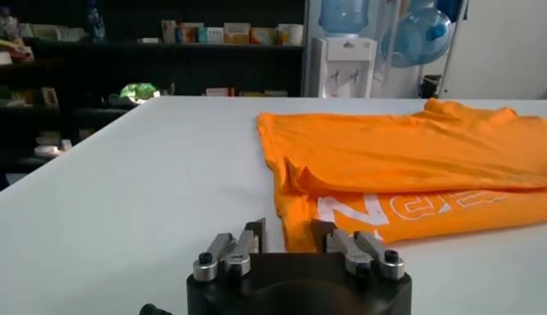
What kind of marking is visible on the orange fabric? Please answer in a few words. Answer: White lettering
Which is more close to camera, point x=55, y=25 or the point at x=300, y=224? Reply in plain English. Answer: The point at x=300, y=224 is nearer.
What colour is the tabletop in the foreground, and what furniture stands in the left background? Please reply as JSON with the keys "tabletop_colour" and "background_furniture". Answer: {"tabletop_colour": "white", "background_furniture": "dark shelves"}
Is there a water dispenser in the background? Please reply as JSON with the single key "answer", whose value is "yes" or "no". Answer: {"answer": "yes"}
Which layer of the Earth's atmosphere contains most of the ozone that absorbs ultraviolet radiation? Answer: The stratosphere contains most of the ozone that absorbs ultraviolet radiation.
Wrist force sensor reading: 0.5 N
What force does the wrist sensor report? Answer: The wrist sensor reports a force of 0.5 N.
